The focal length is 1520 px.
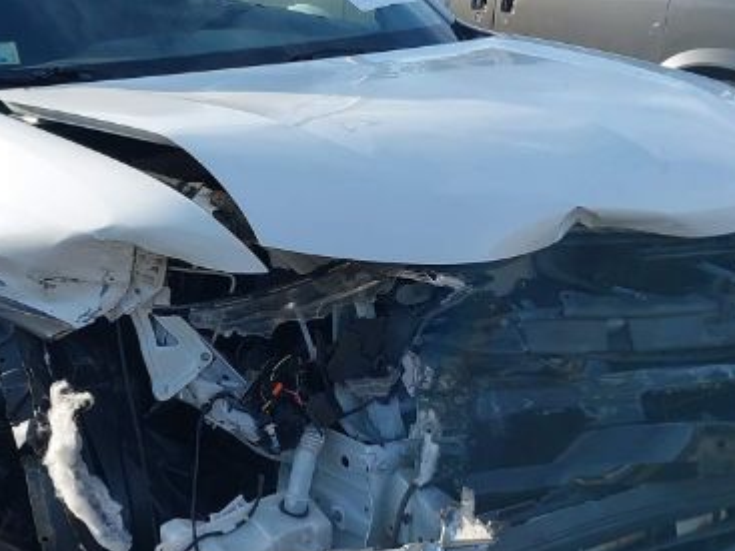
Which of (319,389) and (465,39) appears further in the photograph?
(465,39)

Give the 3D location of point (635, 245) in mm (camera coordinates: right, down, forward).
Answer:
(564, -63, 3309)

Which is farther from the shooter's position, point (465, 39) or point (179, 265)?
point (465, 39)

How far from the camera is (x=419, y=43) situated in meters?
4.38

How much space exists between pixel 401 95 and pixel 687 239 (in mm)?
730

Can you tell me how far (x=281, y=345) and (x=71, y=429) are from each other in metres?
0.48

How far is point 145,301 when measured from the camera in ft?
9.63

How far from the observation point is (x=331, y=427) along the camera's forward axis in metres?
2.92

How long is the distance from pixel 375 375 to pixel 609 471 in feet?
1.59

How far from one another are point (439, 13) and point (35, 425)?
2164 mm

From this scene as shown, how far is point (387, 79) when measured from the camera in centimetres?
376

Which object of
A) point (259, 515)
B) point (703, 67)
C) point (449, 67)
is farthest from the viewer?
point (703, 67)

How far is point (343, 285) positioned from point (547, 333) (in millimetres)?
414

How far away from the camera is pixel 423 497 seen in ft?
9.26

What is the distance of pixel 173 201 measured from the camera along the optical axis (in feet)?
9.40

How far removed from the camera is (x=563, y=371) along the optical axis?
119 inches

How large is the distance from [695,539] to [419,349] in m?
0.72

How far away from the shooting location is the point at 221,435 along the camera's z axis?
10.3ft

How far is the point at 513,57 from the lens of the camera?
4178 mm

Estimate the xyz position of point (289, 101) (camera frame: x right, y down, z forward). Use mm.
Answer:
(-177, -394, 3448)

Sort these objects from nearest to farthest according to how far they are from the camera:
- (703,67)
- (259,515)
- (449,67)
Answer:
(259,515)
(449,67)
(703,67)

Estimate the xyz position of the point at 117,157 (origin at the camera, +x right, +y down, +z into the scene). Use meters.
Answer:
(-0.54, -0.26, 3.26)

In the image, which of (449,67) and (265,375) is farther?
(449,67)
